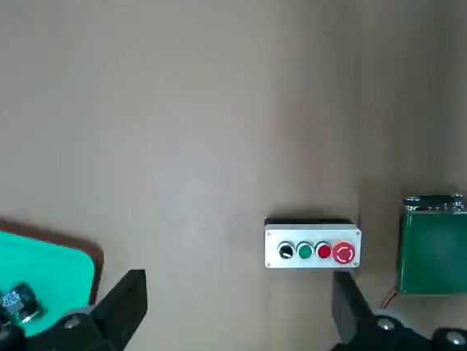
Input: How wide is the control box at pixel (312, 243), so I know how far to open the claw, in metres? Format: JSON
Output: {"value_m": 0.082}
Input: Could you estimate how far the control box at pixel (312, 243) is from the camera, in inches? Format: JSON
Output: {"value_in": 22.0}
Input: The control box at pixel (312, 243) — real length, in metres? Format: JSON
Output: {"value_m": 0.169}
